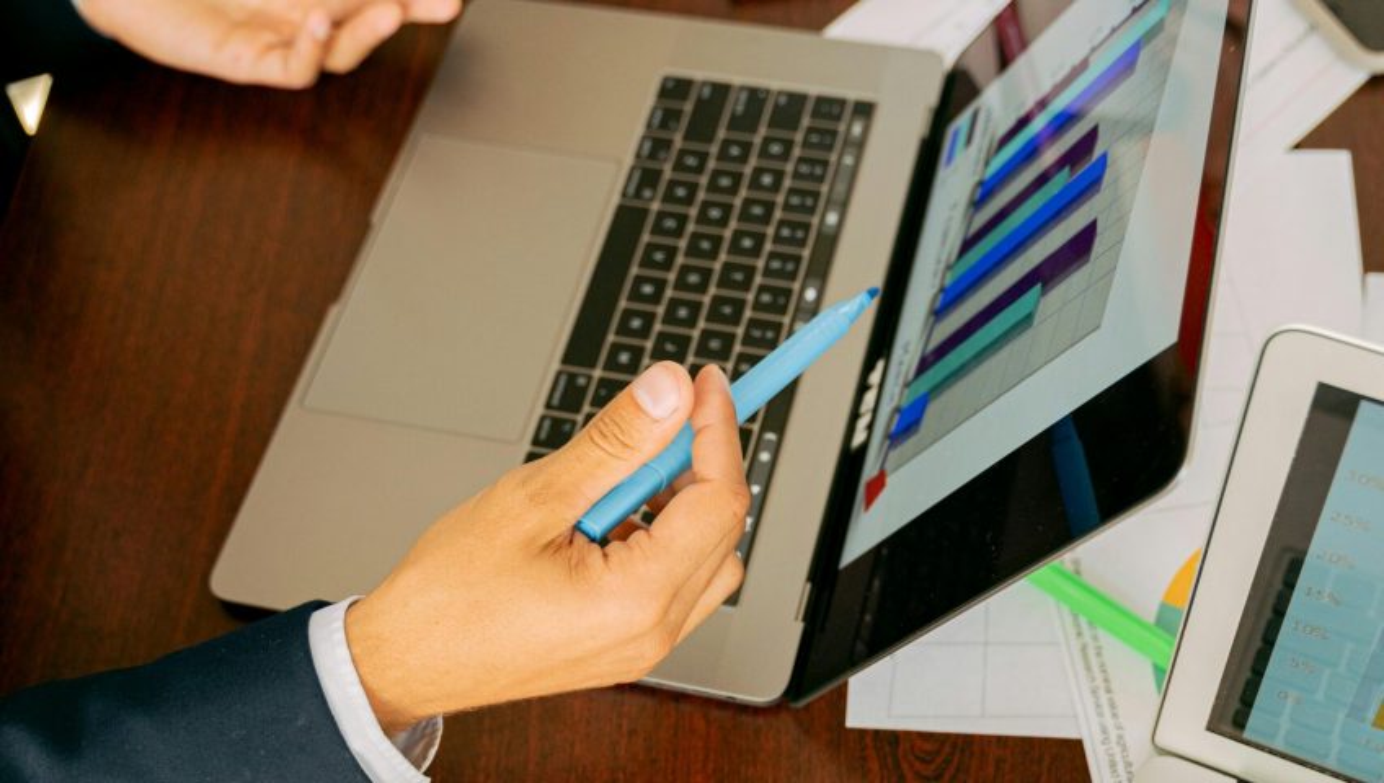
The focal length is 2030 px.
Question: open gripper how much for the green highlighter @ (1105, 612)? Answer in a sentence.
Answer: The span of the green highlighter @ (1105, 612) from edge to edge is 13 mm.

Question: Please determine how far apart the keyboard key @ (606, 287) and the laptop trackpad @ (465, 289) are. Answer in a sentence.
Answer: In the real scene, the keyboard key @ (606, 287) and the laptop trackpad @ (465, 289) are separated by 65 mm, point to point.

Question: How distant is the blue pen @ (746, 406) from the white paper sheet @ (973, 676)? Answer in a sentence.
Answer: distance from the white paper sheet @ (973, 676) to the blue pen @ (746, 406) is roughly 157 mm

